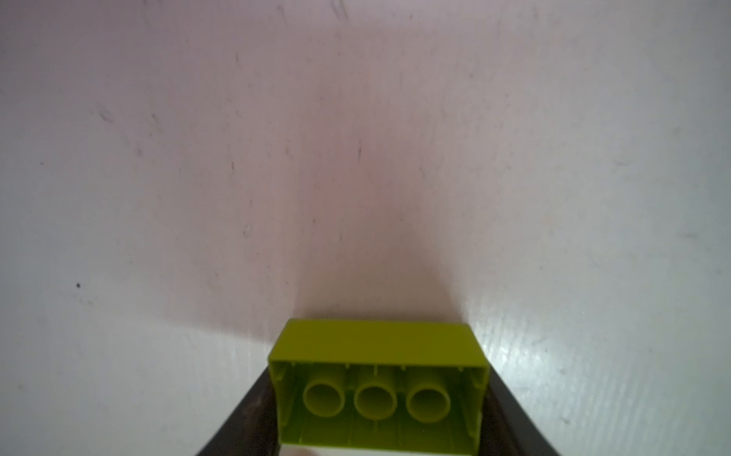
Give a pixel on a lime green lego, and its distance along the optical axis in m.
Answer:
(377, 349), 0.081 m

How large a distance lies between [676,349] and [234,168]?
0.167 m

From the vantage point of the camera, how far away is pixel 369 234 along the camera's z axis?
93 millimetres

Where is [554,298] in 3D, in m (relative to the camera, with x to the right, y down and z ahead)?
(0.066, 0.023, 0.092)

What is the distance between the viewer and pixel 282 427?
8.5 cm

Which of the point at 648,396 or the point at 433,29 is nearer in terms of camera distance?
the point at 433,29

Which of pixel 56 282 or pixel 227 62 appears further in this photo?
pixel 56 282

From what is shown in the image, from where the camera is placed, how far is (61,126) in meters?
0.091

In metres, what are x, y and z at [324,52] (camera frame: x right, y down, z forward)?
(-0.012, -0.050, 0.080)

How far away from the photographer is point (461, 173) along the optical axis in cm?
8.5

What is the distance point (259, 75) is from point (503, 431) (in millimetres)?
115

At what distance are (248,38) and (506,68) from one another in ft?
0.257

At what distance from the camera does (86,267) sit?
104 mm

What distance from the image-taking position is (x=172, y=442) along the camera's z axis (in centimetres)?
12.3

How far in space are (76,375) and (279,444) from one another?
0.344 ft

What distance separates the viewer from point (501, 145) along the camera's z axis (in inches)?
3.20

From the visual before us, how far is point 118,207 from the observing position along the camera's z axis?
0.097 m
